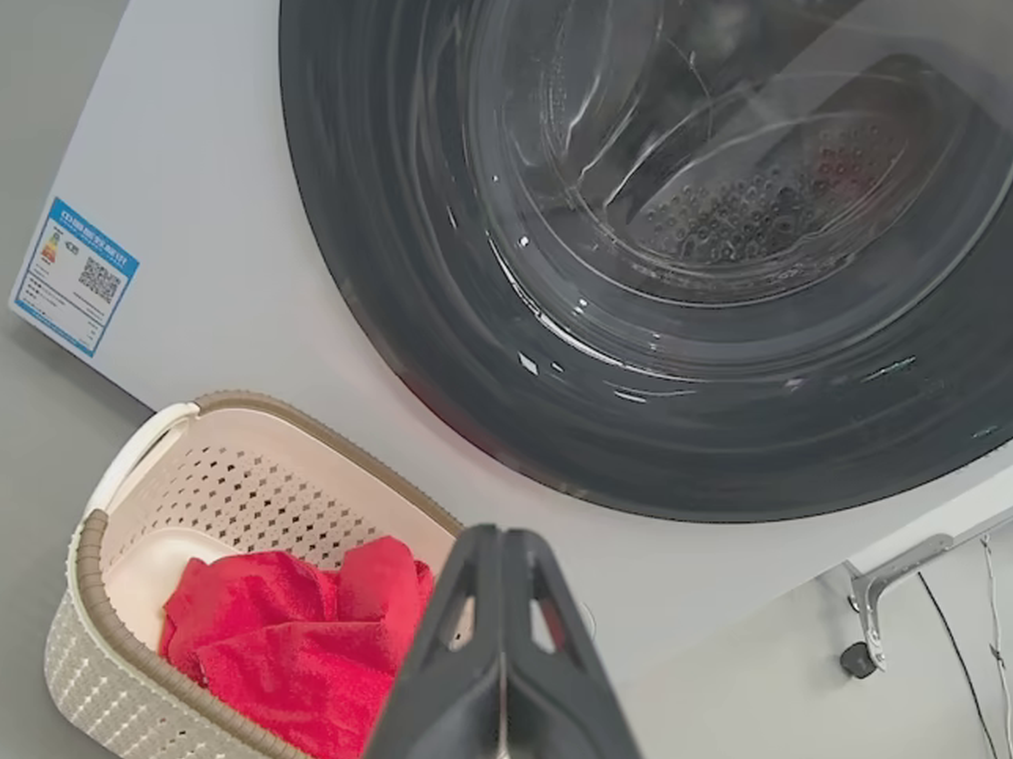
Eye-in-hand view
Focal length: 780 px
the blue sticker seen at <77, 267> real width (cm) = 6.6
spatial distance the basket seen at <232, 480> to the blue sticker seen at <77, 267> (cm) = 17.4
